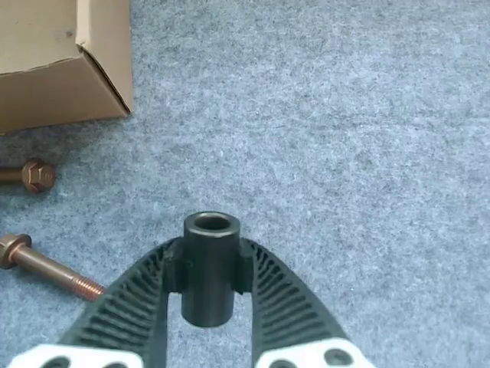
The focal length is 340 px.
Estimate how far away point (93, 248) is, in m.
0.199
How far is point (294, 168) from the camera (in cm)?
20.8
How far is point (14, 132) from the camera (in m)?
0.219
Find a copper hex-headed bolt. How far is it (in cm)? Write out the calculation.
Pixel: (36, 175)
Endpoints: (27, 161), (27, 188)
Size in the image = 188 - 161 = 27 px
Real size: about 1.6 cm
Depth = focal length * real size / size in the image = 340 * 1.6 / 27 = 20.1 cm
